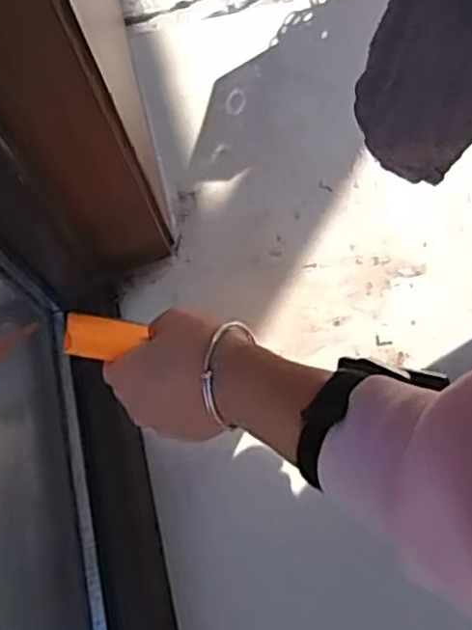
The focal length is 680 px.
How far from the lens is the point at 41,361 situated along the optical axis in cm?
54.1

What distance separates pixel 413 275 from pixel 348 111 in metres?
0.179

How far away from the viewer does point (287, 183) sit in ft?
2.083

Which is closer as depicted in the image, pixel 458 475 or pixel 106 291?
pixel 458 475

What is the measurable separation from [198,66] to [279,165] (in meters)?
0.145

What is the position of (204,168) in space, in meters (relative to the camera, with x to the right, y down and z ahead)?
(-0.030, -0.141, 0.647)

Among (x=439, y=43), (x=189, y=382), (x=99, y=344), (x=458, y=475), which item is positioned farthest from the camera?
(x=99, y=344)

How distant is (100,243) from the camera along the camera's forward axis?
0.542 meters

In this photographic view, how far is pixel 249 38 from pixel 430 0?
0.394 meters

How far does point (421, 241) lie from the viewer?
1.978ft

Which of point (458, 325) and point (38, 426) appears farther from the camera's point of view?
point (458, 325)

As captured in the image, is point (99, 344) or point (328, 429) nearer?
point (328, 429)

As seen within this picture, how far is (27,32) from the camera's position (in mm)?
336

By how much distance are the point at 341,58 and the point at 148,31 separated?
0.690 ft

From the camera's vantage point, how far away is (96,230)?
521 mm

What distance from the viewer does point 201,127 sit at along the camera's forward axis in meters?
0.662

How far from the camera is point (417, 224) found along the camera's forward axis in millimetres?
606

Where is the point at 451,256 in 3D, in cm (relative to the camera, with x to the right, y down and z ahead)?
(19.3, -5.3, 59.7)

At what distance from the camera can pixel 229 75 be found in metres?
0.679

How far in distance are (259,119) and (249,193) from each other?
8.2 cm

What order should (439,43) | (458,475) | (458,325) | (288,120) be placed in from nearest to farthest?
(458,475) < (439,43) < (458,325) < (288,120)

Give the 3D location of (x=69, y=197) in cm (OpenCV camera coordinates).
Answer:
(-11.1, -8.2, 47.5)

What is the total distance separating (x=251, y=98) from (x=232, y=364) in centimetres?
35.9
